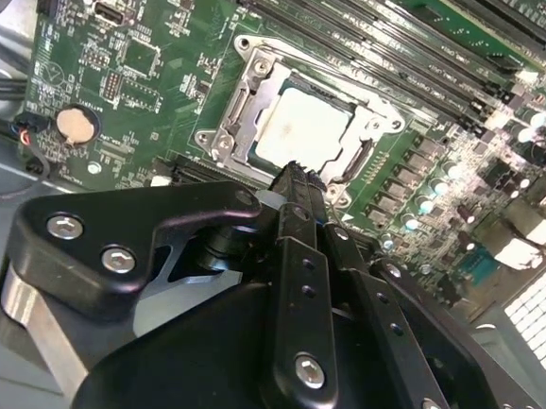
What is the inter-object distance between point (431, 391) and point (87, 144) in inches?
8.36

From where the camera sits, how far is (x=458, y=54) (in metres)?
0.19

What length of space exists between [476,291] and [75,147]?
27.3cm

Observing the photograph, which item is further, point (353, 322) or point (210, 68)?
point (210, 68)

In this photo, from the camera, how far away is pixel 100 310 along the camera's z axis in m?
0.07

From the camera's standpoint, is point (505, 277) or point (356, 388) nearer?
point (356, 388)

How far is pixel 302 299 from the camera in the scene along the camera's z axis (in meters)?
0.08

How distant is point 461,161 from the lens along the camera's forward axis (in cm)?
22.2

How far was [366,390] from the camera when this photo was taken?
0.07m

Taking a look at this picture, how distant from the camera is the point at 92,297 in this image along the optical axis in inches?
2.54

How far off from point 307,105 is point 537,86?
0.412 ft

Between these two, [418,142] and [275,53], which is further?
[418,142]

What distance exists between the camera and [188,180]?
22.2 centimetres

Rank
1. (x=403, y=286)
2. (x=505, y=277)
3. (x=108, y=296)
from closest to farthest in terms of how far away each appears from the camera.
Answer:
1. (x=108, y=296)
2. (x=403, y=286)
3. (x=505, y=277)

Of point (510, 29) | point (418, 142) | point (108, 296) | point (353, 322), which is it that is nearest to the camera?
point (108, 296)

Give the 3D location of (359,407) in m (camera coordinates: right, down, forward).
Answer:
(0.016, 0.037, 0.067)

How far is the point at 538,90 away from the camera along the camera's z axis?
20.2 cm

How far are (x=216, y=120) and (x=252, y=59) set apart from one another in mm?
39

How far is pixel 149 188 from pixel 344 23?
0.14 meters

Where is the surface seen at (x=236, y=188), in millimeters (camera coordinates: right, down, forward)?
(-11, -5, 112)

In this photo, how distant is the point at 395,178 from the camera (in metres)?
0.23

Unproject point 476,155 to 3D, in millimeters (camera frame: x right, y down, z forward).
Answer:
(120, -29, 220)

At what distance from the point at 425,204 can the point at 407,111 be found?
0.06m
